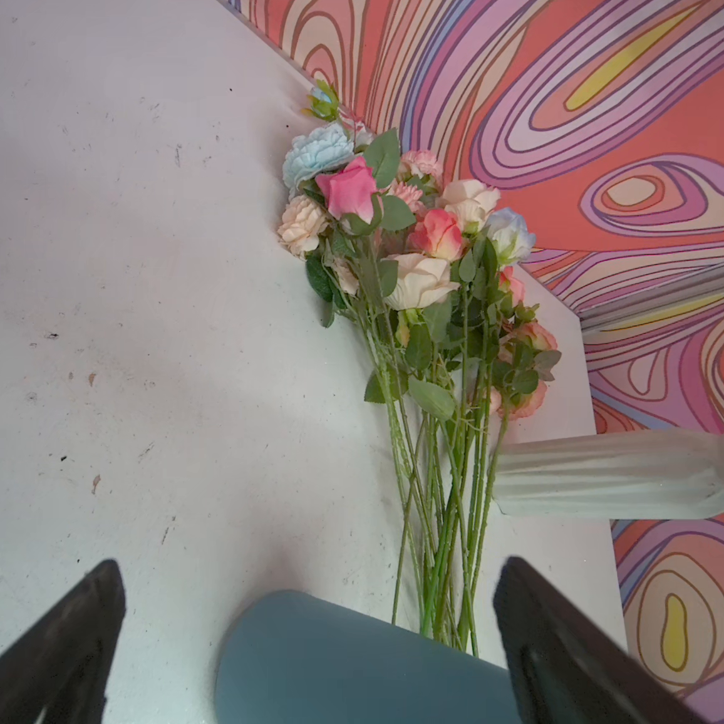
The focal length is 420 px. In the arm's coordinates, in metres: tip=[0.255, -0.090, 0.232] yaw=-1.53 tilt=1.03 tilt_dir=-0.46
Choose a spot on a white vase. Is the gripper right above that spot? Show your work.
White vase: pixel (676, 473)
Spot straight below the gripper: (85, 547)
Error right in the image ~ 0.435 m
Error up in the image ~ 0.052 m
Image right, in the arm's axes = (cos(yaw), sin(yaw)) = (cos(-1.53), sin(-1.53)) = (0.041, -0.999)
Image up, in the arm's axes = (-sin(yaw), cos(yaw)) = (0.999, 0.041)
Move = error right * image right + error up * image up = 0.435 * (0.041, -0.999) + 0.052 * (0.999, 0.041) = (0.070, -0.432) m
Target = tip + move = (0.255, -0.090) + (0.070, -0.432) = (0.325, -0.522) m
Distance to move = sqrt(0.070**2 + (-0.432)**2) = 0.438 m
Lined up (within 0.02 m)? 0.438 >= 0.02, so no
